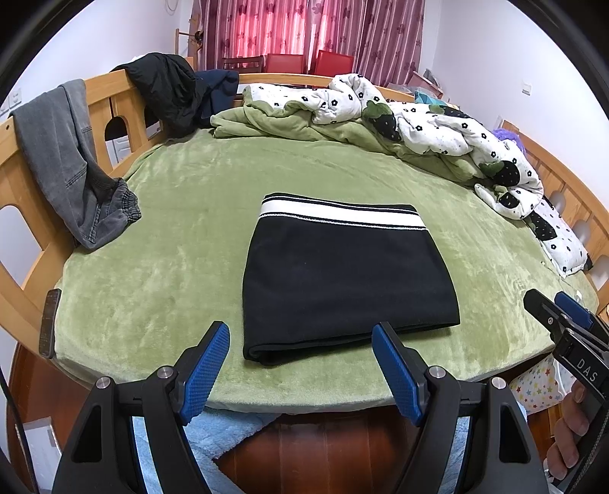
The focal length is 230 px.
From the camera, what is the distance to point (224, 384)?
0.27 metres

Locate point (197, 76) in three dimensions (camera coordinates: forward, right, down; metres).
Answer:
(0.715, -0.463, -0.842)

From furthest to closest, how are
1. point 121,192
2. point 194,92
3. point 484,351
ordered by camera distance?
point 194,92
point 121,192
point 484,351

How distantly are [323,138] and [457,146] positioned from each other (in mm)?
539

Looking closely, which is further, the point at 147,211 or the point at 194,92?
the point at 194,92

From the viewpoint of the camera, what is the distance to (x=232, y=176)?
607 mm

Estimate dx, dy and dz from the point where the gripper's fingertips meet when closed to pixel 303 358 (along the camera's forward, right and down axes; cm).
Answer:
(16.8, 0.4, 9.1)

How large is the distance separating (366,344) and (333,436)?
38.9 cm

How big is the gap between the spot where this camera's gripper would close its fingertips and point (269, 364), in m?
0.19

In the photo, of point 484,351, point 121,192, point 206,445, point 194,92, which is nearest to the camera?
point 206,445

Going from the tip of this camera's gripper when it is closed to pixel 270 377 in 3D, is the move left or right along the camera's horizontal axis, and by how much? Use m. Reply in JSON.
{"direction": "left", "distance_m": 0.040}

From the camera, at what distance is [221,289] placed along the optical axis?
357 millimetres

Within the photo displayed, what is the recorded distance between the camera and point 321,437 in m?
0.50

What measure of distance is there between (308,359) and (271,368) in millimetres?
51

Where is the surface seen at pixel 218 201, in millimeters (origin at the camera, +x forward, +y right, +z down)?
(524, -198, -152)

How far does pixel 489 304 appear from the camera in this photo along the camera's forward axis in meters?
0.38

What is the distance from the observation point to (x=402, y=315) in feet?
0.99

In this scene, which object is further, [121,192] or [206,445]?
[121,192]

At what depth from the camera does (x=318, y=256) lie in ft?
1.20

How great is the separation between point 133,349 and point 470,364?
548 millimetres

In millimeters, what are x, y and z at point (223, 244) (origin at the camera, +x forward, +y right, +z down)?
(425, -147, -37)

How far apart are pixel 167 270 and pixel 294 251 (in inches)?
9.10

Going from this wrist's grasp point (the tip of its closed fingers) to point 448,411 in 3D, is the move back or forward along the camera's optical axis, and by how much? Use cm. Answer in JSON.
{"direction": "back", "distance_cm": 7.7}

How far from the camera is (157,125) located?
0.76 meters

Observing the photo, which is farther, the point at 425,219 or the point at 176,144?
the point at 176,144

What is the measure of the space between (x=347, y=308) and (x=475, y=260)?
414 millimetres

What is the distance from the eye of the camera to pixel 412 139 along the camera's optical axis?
0.72 metres
